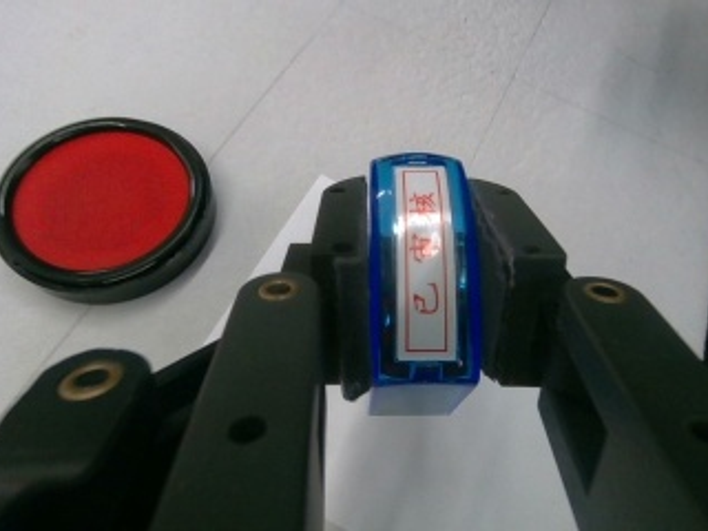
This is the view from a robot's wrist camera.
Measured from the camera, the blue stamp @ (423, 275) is 8 cm away.
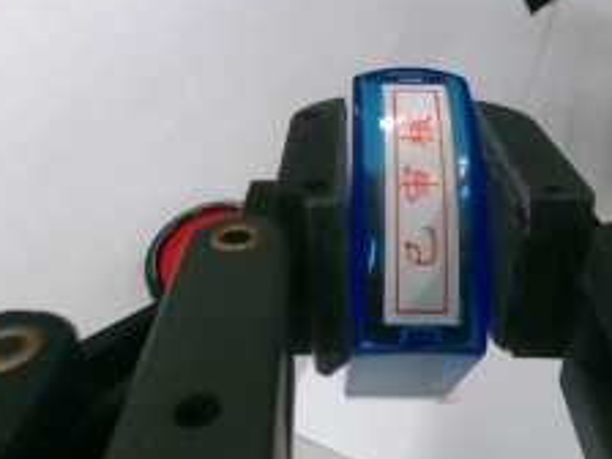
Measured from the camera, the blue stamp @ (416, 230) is 9 cm away.
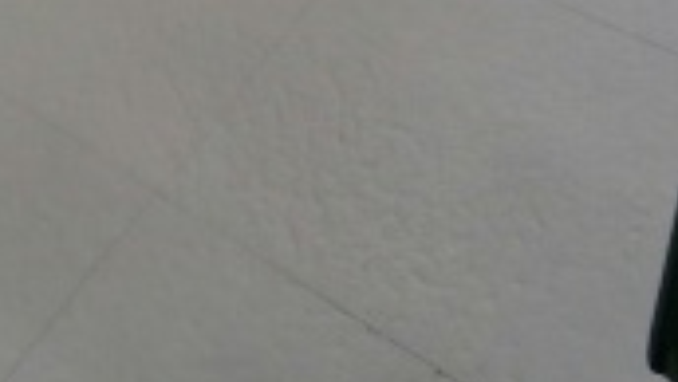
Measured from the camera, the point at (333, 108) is 20 cm away.
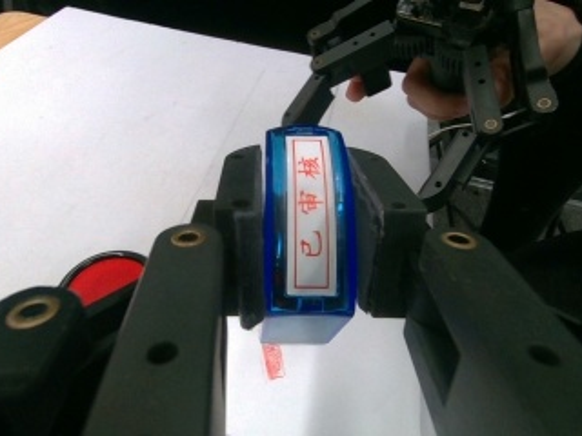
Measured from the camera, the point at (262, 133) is 39 cm away.
